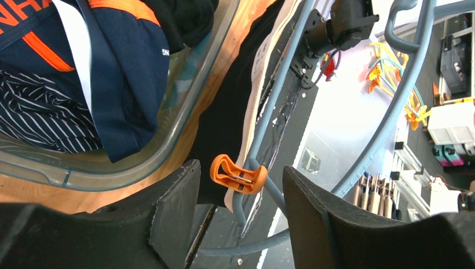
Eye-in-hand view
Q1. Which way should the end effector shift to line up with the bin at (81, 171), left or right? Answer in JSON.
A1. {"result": "left"}

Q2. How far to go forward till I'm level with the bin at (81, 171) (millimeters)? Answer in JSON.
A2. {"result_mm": 30}

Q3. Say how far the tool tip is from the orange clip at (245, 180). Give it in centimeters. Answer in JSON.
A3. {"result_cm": 1.0}

